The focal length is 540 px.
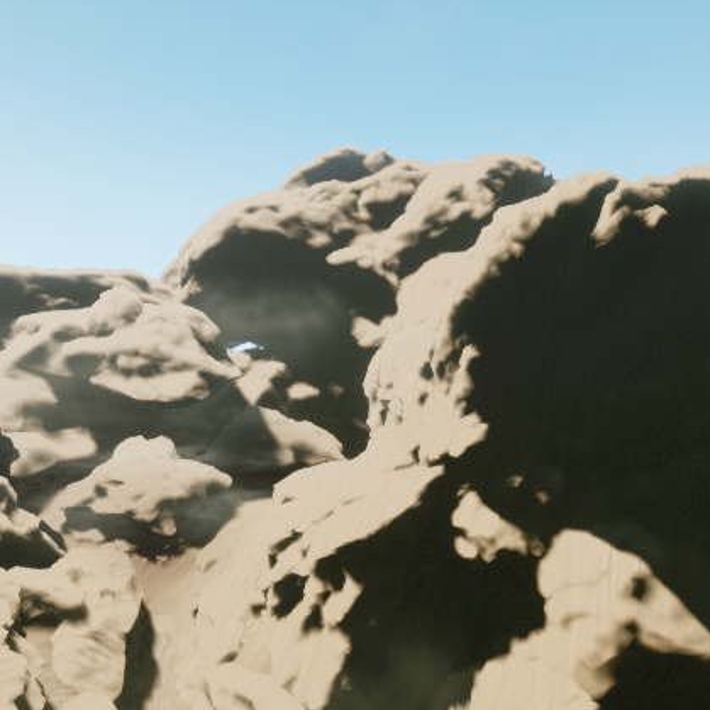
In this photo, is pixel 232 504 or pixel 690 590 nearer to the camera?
pixel 690 590

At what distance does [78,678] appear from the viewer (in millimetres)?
39112

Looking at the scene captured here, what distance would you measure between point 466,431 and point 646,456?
44.2ft

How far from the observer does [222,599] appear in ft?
157

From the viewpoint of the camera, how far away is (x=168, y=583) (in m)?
57.2

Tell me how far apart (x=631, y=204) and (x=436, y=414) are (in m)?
21.7

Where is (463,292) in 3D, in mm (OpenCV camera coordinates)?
(8269, -4705, 40146)

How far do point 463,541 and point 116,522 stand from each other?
45.4 metres

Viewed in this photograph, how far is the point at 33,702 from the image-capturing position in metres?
33.5

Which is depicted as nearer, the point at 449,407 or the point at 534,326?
the point at 534,326

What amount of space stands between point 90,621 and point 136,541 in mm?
18731

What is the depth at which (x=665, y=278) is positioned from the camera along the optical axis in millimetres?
35865

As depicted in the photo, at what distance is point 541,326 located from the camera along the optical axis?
39.2 m

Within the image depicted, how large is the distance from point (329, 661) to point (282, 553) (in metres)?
12.2

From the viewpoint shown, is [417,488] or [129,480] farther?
[129,480]

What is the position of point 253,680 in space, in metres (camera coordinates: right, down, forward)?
(-7.06, 23.13, 39.48)

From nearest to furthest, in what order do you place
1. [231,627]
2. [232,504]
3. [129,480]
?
[231,627]
[129,480]
[232,504]

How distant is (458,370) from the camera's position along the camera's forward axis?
41620 millimetres

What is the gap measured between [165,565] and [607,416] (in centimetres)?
4746

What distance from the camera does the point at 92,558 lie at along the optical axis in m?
51.0

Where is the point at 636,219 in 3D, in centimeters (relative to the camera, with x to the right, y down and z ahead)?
(1912, -916, 3554)

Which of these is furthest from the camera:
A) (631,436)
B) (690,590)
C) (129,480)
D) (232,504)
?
(232,504)

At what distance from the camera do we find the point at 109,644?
1699 inches
